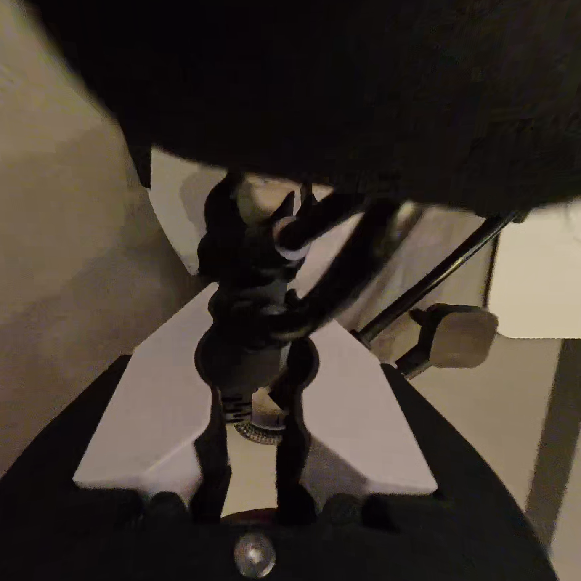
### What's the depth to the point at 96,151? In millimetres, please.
The depth is 155 mm.

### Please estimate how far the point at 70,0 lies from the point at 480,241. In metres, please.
About 0.189 m, straight-line.

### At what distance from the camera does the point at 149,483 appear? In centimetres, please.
The camera is 5.7 cm from the point at 149,483.

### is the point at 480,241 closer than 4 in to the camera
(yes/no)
no

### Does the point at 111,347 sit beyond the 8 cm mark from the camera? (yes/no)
yes

